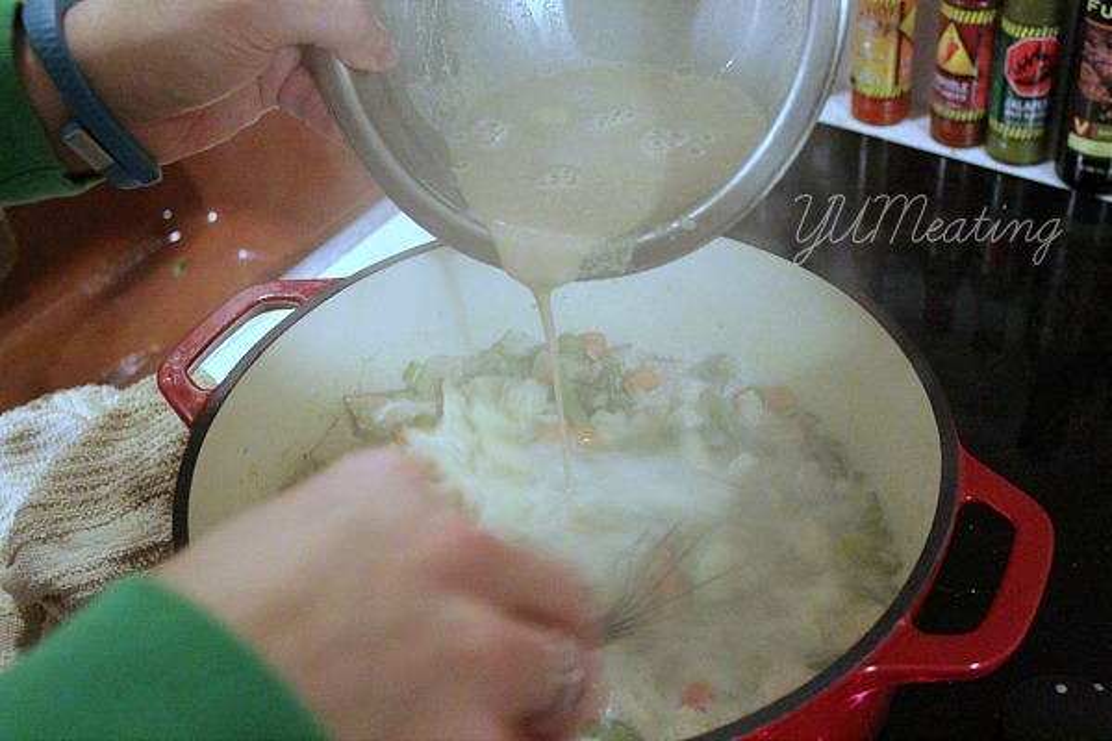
I'd like the distance from the camera to the pot rim.
Answer: 60.0 centimeters
how far between the pot handle at (1003, 608) and the pot rim at (823, 675)
Answer: 8.1 centimeters
Tell me how long the pot rim is, end to end.
Answer: 26.2 centimeters
